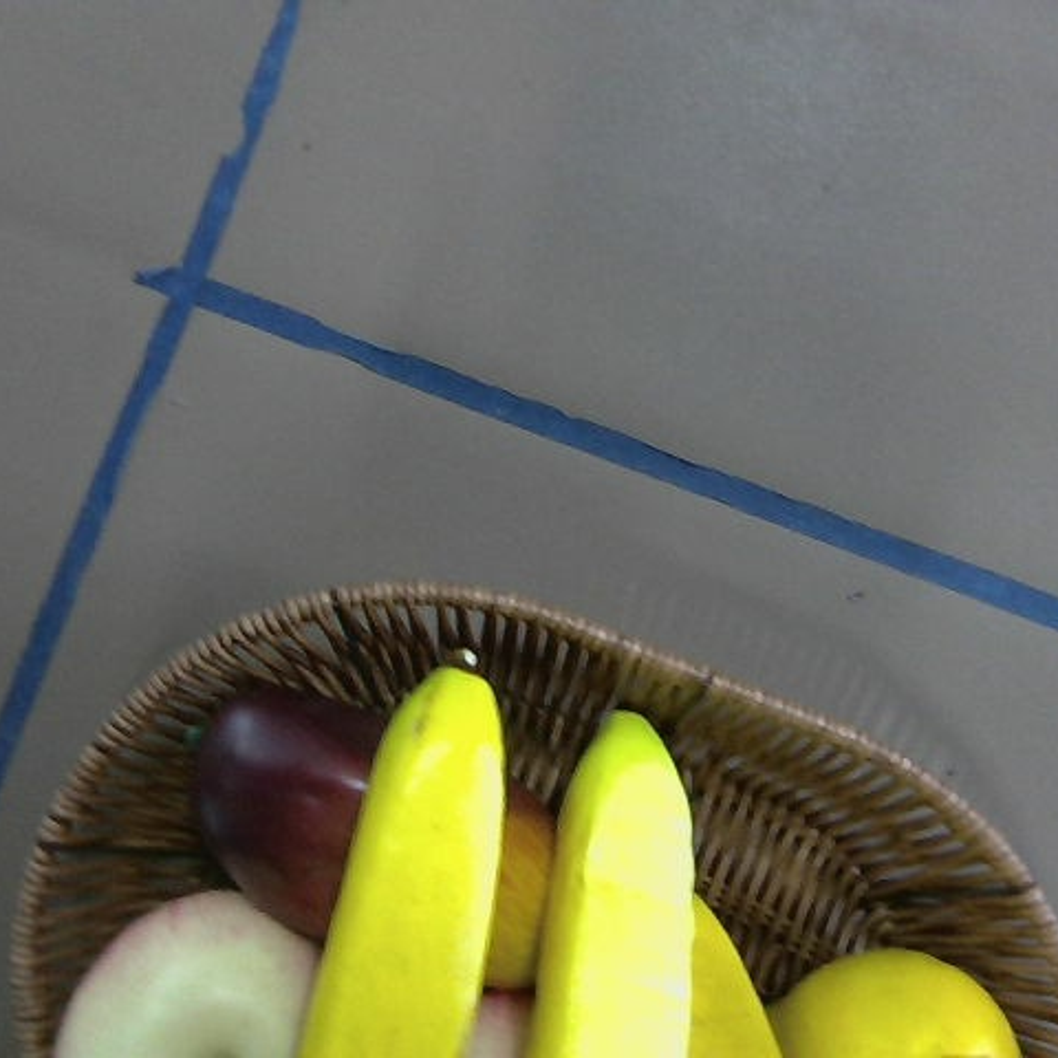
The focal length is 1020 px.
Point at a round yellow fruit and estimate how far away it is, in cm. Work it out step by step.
Position in the image: (887, 1001)
Edge pixels: (779, 1002), (995, 1002)
Size in the image = 995 - 779 = 216 px
Actual size ≈ 5.8 cm
Depth = focal length × actual size / size in the image = 1020 × 5.8 / 216 = 27.4 cm
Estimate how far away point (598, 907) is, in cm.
25.6
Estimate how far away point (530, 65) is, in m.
0.334
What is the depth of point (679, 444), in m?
0.331
